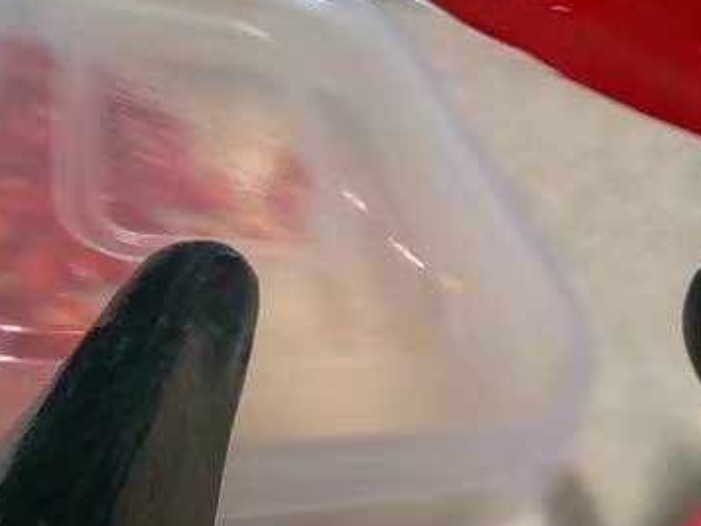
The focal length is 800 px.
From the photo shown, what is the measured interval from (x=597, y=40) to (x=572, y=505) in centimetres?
27.7

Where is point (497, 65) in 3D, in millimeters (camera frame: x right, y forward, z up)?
(76, 397, 101)

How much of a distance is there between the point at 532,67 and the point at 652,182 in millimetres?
99

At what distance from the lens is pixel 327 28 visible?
0.229m

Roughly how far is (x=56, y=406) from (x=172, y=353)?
0.035 ft

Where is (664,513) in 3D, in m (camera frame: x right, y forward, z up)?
(0.081, 0.200, -0.064)

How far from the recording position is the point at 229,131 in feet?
0.756

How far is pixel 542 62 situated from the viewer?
41.6 centimetres

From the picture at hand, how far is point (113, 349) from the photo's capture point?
0.072m

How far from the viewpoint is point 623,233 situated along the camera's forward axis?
1.003ft

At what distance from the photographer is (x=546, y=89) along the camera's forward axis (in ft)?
1.292

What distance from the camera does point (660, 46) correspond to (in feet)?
1.243

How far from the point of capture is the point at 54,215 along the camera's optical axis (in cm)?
18.2

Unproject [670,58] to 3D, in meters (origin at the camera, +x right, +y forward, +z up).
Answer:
(0.159, 0.377, 0.102)

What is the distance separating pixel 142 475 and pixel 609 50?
384 millimetres

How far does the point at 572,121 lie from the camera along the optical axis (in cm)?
37.4
